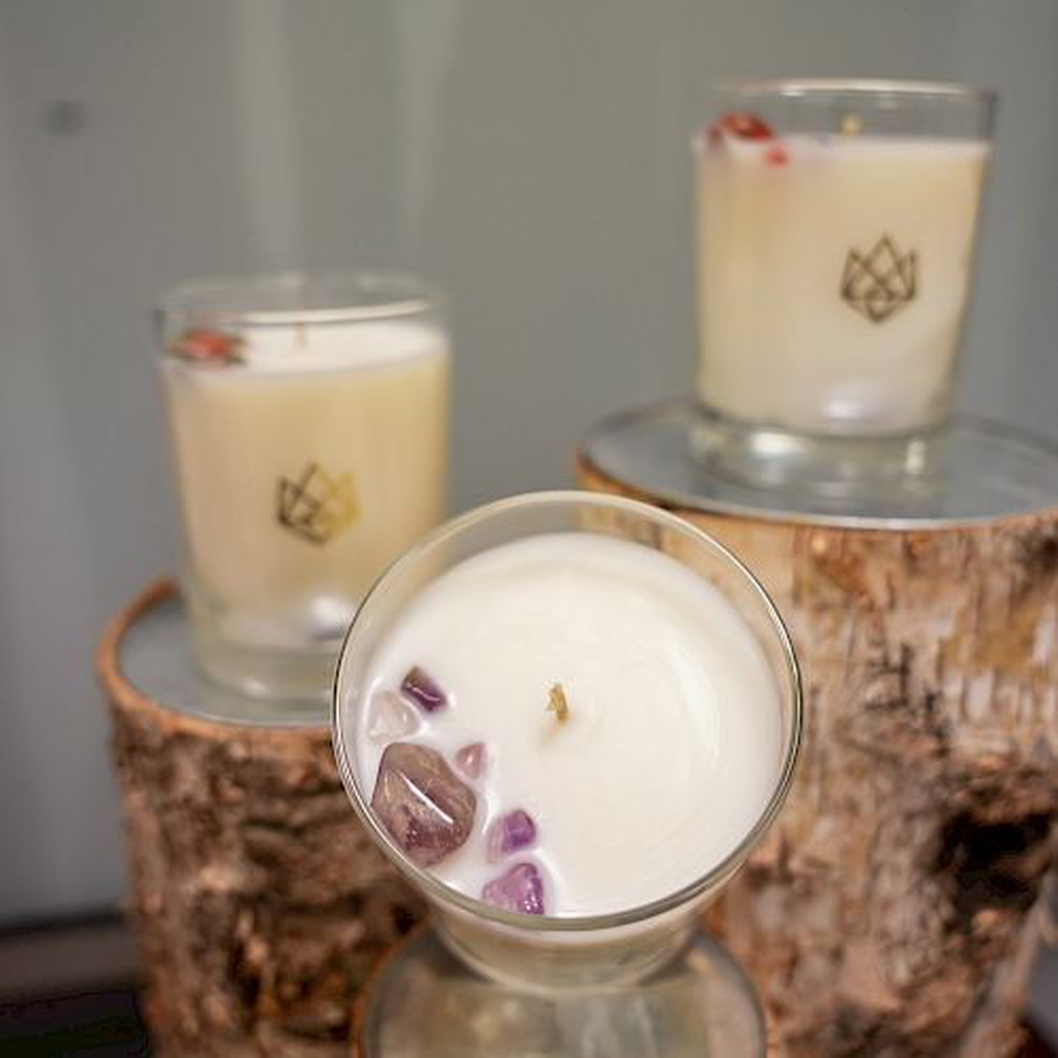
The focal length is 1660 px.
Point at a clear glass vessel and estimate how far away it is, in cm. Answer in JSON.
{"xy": [299, 460], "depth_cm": 37.3}
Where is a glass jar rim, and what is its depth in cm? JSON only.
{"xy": [606, 917], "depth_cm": 28.2}
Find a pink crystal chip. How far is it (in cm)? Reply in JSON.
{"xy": [422, 803], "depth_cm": 29.8}
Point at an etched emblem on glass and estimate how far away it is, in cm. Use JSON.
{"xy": [879, 280], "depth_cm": 38.1}
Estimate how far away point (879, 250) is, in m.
0.38
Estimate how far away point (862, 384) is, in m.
0.39
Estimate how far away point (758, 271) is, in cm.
39.0
